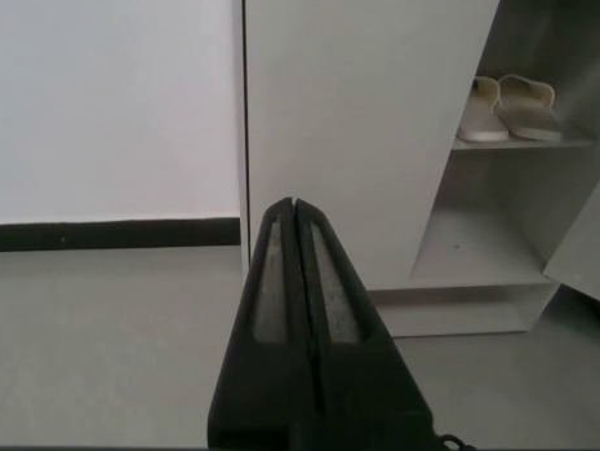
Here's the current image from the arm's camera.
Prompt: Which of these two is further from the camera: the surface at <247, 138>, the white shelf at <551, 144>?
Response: the white shelf at <551, 144>

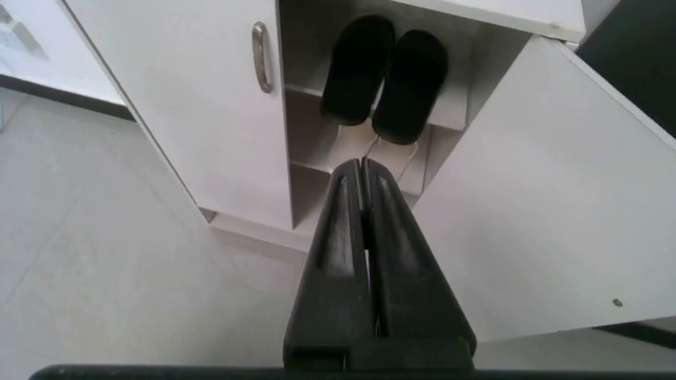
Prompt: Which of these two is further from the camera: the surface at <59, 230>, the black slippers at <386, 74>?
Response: the surface at <59, 230>

